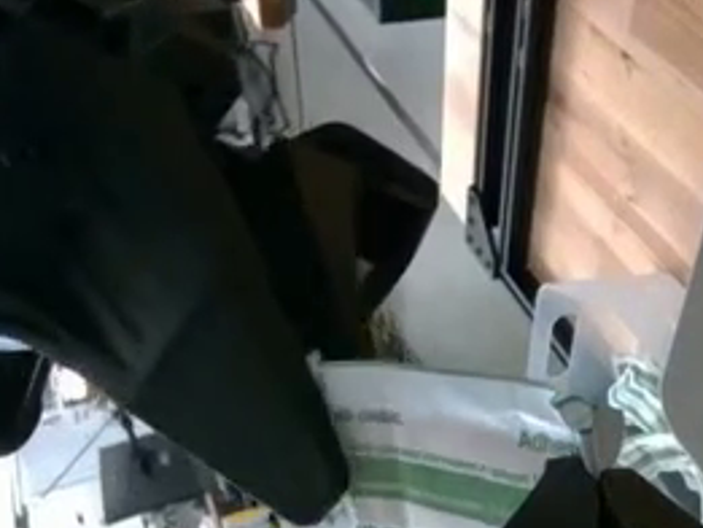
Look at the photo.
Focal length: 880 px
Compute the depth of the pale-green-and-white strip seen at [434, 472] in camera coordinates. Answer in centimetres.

Approx. 12.5 centimetres

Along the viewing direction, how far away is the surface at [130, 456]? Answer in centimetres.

Approx. 424.8 centimetres

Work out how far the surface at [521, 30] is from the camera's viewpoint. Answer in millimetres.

Approx. 612 millimetres

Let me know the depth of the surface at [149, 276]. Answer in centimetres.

Approx. 14.4 centimetres

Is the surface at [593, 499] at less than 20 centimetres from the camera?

Yes

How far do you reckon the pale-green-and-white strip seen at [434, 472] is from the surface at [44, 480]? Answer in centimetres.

Approx. 459.3 centimetres

